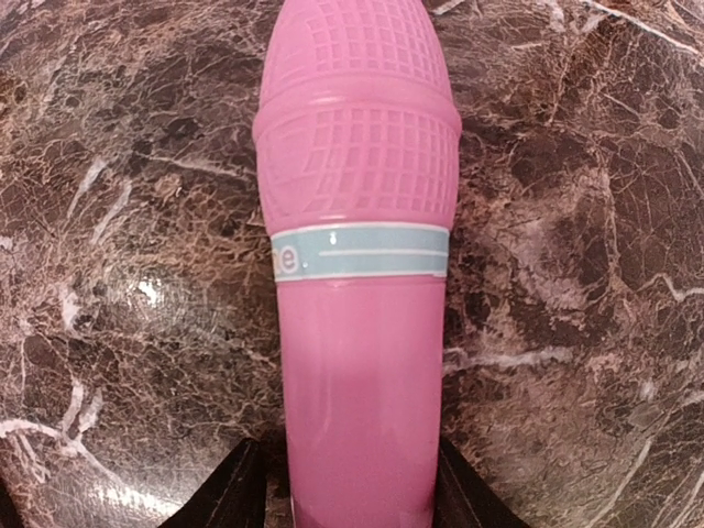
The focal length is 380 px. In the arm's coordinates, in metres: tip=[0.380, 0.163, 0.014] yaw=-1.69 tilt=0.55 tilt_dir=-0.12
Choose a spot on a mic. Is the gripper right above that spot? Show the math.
Mic: pixel (358, 125)
Where the gripper would land: (343, 456)
Error right in the image ≈ 0.002 m
Error up in the image ≈ 0.072 m
Image right, in the arm's axes = (cos(yaw), sin(yaw)) = (cos(-1.69), sin(-1.69)) = (-0.119, -0.993)
Image up, in the arm's axes = (-sin(yaw), cos(yaw)) = (0.993, -0.119)
Move = error right · image right + error up · image up = 0.002 · (-0.119, -0.993) + 0.072 · (0.993, -0.119) = (0.071, -0.011) m
New position = tip + move = (0.380, 0.163) + (0.071, -0.011) = (0.451, 0.152) m
Distance to move = √(0.071² + (-0.011)²) = 0.072 m
Lined up (within 0.02 m)? 0.072 ≥ 0.02, so no
